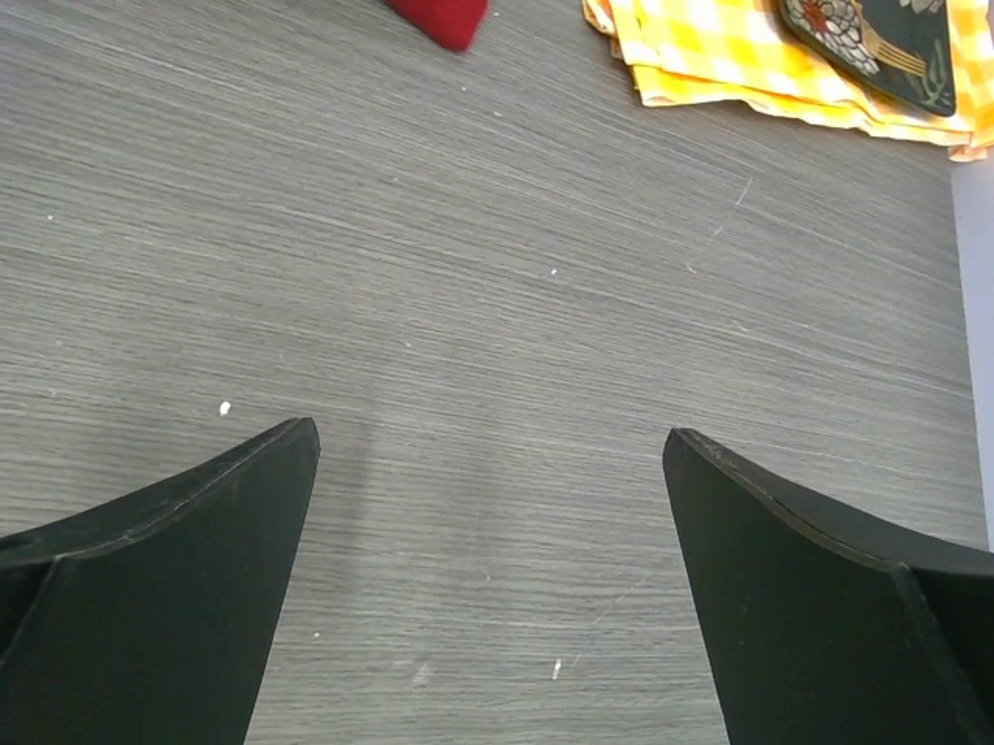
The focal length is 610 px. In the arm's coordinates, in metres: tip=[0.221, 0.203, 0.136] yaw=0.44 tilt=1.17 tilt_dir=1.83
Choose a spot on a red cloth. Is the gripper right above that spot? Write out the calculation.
Red cloth: at (457, 31)
Spot straight below the gripper: (381, 480)
Error right in the image ≈ 0.022 m
Error up in the image ≈ 0.226 m
Image right, in the arm's axes = (cos(yaw), sin(yaw)) = (cos(0.44), sin(0.44)) = (0.905, 0.426)
Image up, in the arm's axes = (-sin(yaw), cos(yaw)) = (-0.426, 0.905)
Move = error right × image right + error up × image up = 0.022 × (0.905, 0.426) + 0.226 × (-0.426, 0.905) = (-0.076, 0.214) m
New position = tip + move = (0.221, 0.203) + (-0.076, 0.214) = (0.145, 0.417) m
Length of the move = √((-0.076)² + 0.214²) = 0.227 m
Lined up (within 0.02 m)? 0.227 ≥ 0.02, so no
